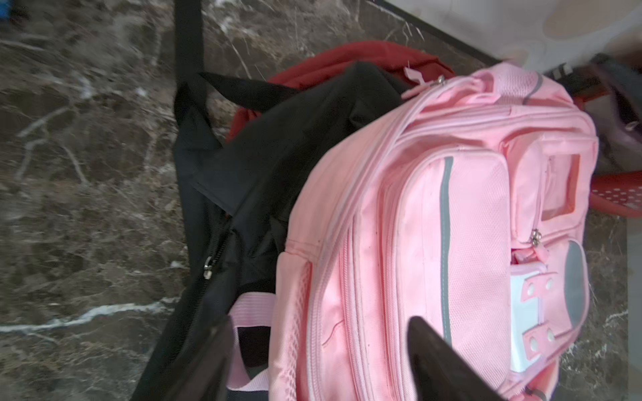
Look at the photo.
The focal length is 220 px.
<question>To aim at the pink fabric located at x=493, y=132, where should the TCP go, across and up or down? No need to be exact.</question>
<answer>right: 15 cm; up: 5 cm</answer>
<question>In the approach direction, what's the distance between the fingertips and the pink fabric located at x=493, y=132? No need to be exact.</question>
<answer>13 cm</answer>
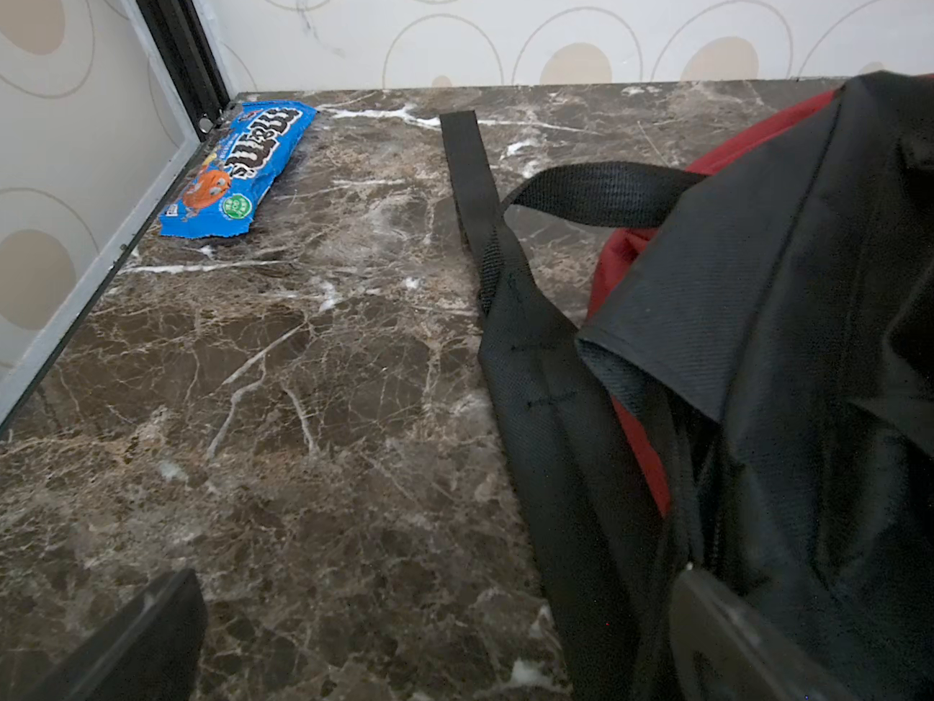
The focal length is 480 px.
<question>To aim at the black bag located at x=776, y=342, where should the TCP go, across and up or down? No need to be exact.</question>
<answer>right: 10 cm; up: 2 cm</answer>
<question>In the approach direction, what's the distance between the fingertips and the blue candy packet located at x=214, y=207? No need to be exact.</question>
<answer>22 cm</answer>
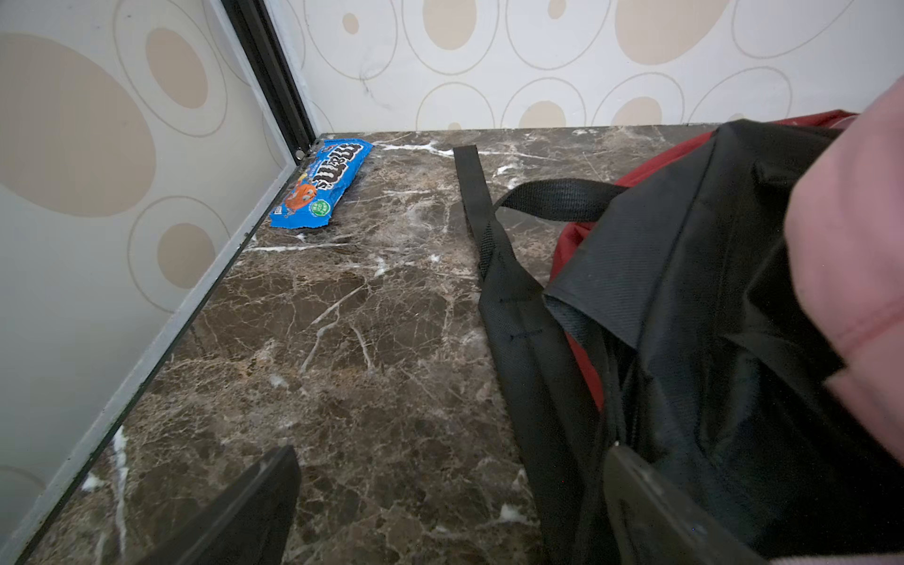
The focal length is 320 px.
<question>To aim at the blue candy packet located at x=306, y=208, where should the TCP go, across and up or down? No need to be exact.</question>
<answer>left: 13 cm; up: 1 cm</answer>
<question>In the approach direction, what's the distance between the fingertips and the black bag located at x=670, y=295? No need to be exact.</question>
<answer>6 cm</answer>
